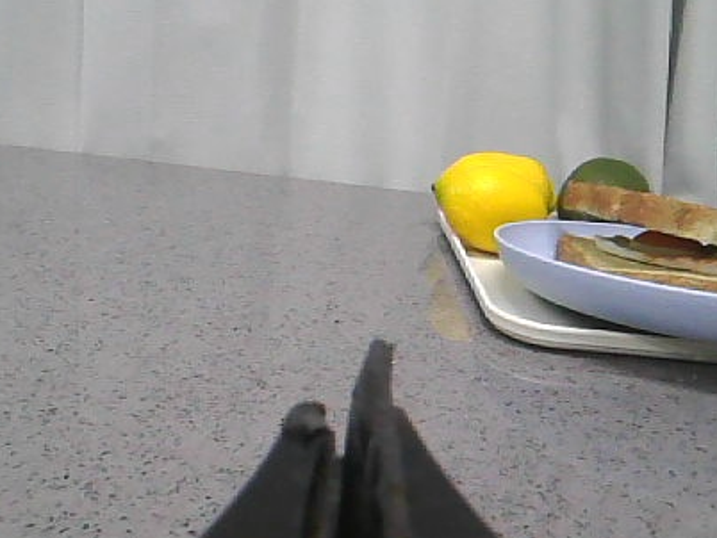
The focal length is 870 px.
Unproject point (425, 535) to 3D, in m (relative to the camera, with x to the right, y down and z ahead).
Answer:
(0.006, 0.025, 0.083)

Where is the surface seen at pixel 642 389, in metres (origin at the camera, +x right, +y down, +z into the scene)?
(0.138, 0.059, 0.427)

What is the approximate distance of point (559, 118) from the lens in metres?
0.791

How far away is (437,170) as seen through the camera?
0.801m

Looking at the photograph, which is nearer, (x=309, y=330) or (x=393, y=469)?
(x=393, y=469)

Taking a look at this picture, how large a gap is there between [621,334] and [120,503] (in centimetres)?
27.5

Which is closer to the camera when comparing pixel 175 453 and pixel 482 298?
pixel 175 453

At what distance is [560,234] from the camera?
22.57 inches

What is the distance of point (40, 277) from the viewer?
1.582 feet

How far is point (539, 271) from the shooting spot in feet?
1.515

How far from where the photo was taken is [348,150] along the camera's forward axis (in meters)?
0.791

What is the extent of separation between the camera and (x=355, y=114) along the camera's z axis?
0.781 metres

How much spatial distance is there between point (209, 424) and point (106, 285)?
0.166 m

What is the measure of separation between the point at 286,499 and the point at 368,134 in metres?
0.711

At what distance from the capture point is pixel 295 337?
44.0cm

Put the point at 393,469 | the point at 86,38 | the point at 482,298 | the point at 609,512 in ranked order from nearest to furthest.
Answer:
the point at 393,469 < the point at 609,512 < the point at 482,298 < the point at 86,38

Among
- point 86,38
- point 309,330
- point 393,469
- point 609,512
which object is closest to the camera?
point 393,469

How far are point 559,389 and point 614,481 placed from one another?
8.2cm

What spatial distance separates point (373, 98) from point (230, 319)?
1.239 ft

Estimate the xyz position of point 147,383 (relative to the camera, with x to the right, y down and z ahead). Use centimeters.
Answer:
(-9.1, 4.9, 37.5)

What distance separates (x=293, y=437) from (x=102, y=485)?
0.697 ft

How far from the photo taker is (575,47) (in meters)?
0.770
